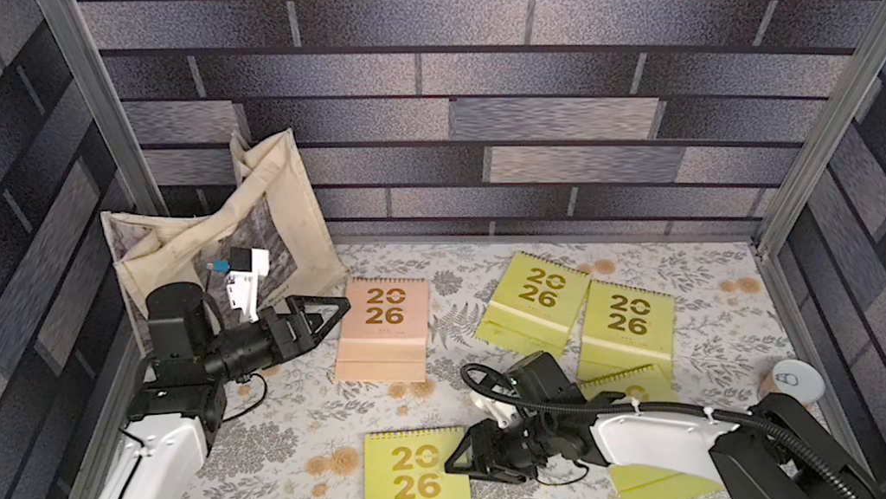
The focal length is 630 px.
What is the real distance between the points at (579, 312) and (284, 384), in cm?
52.6
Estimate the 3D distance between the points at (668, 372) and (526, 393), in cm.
37.6
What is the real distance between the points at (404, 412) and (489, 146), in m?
0.493
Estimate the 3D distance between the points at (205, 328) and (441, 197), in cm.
64.2
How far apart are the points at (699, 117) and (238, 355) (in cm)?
85.9
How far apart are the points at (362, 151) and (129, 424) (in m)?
0.674
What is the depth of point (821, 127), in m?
1.054
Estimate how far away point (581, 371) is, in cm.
104.6
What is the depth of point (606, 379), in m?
1.021
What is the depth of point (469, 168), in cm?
115.4
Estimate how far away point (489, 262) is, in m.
1.206
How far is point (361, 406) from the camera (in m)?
1.008
